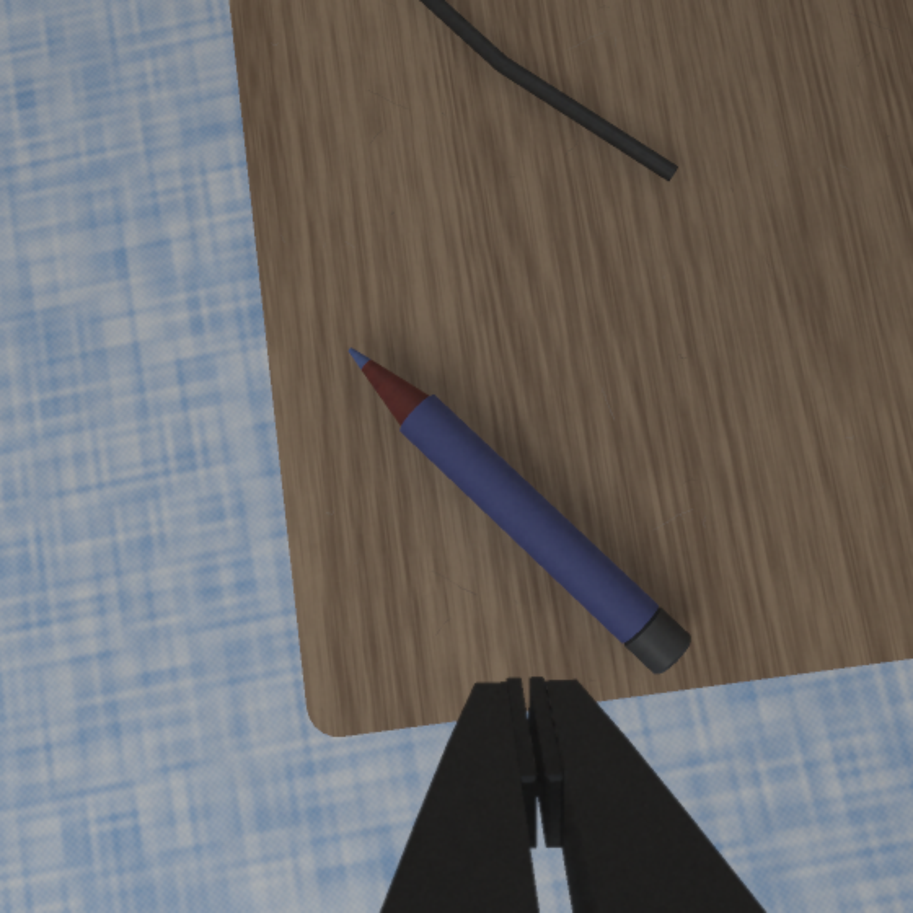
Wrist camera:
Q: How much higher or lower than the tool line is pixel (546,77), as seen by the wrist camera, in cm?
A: 10.5 centimeters up in the wrist view.
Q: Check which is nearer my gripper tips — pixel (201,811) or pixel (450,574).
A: Go with pixel (450,574).
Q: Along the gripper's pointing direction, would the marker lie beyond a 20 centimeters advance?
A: nope
